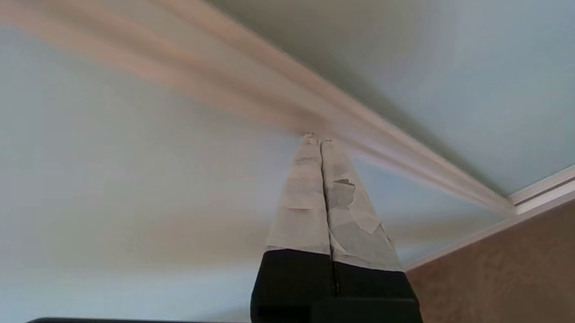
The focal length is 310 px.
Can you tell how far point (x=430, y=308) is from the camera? roughly 818 mm
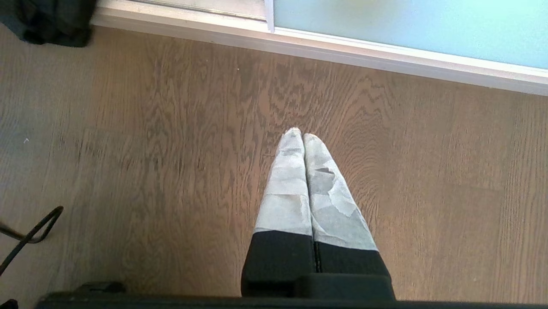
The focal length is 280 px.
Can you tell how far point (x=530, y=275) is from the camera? roughly 627 mm
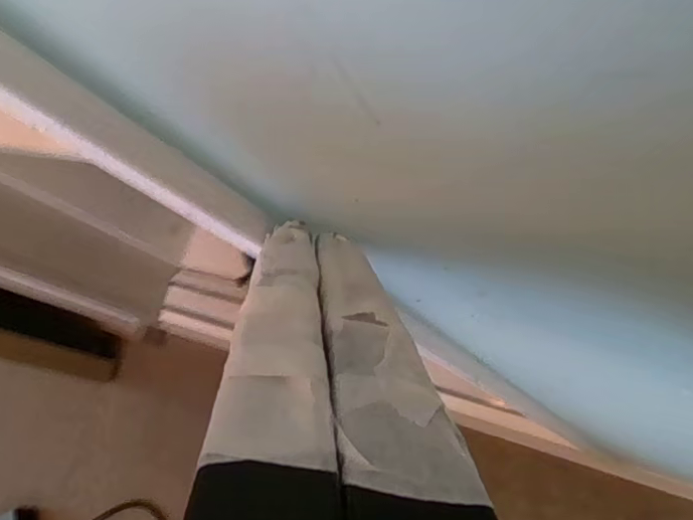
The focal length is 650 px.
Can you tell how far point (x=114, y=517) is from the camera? roughly 1058 mm
